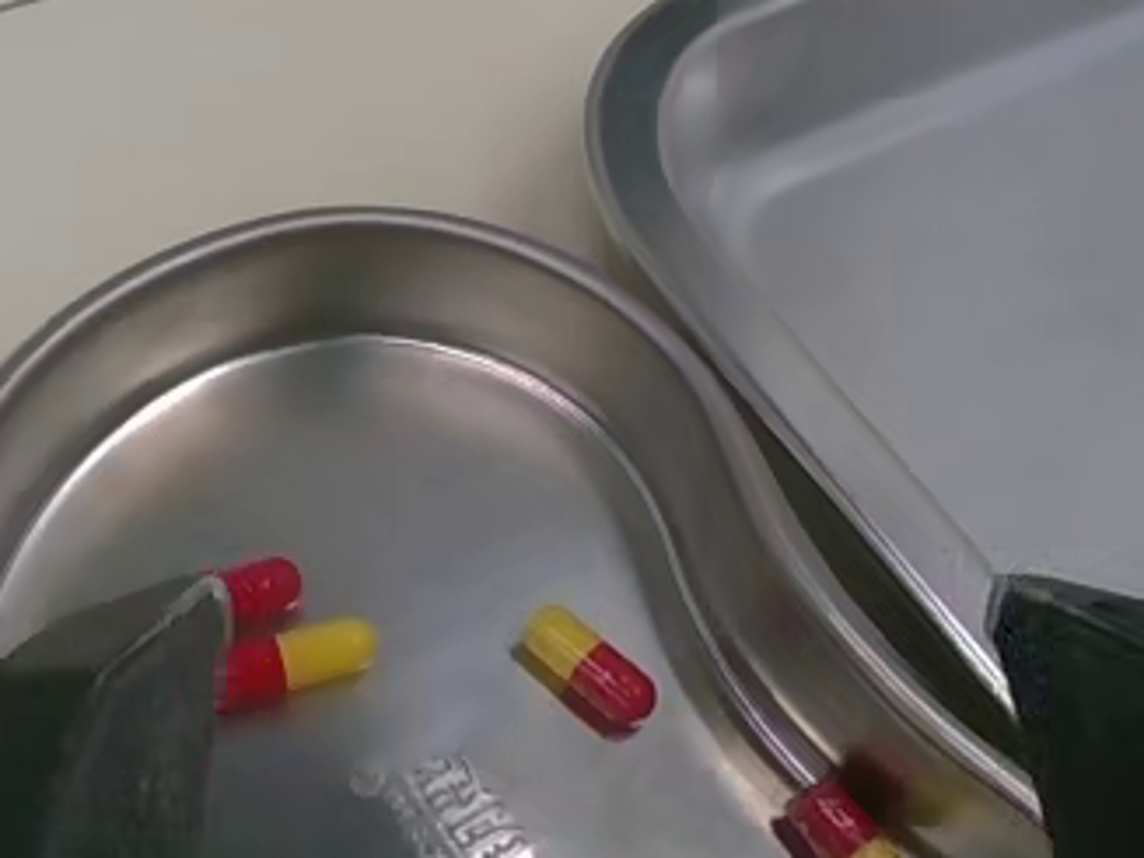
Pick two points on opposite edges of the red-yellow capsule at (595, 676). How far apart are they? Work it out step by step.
Actual span ≈ 1.9 cm
Edge pixels: (530, 623), (644, 716)
Span in the image = √((644 − 530)² + (716 − 623)²) = 147 px
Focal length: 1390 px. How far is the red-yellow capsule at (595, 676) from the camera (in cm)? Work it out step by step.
Distance = focal length × actual span ÷ span in the image = 1390 × 1.9 ÷ 147 = 18.0 cm
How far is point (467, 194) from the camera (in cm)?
22.7
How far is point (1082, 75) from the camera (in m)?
0.269
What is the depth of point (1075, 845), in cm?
9.1
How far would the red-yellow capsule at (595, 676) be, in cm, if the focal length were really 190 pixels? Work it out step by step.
Distance = focal length × actual span ÷ span in the image = 190 × 1.9 ÷ 147 = 2.5 cm
